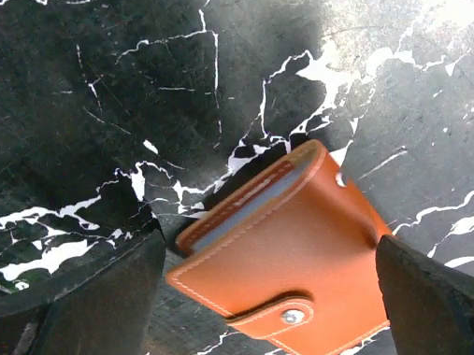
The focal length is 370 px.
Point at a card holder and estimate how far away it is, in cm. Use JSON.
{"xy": [280, 261], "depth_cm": 14.3}
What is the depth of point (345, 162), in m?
0.145
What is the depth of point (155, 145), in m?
0.126
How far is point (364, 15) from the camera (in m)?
0.114
